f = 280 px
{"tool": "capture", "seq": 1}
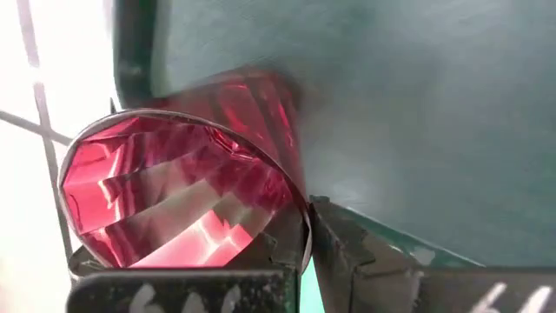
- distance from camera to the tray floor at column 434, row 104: 181 millimetres
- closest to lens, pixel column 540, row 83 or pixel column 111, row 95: pixel column 540, row 83
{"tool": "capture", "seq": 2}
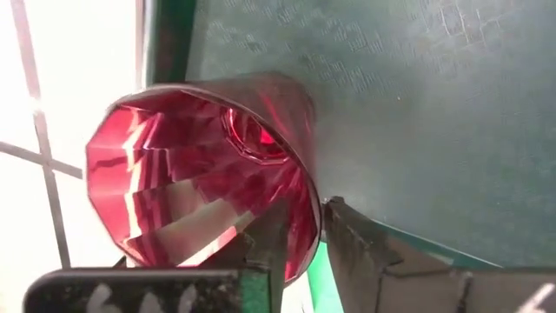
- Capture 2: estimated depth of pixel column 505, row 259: 215 millimetres
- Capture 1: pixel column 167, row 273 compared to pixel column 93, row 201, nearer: pixel column 167, row 273
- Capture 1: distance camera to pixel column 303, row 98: 200 millimetres
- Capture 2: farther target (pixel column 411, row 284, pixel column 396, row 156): pixel column 396, row 156
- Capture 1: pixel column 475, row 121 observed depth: 179 millimetres
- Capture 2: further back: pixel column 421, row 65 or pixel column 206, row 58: pixel column 206, row 58
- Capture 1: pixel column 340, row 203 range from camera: 234 millimetres
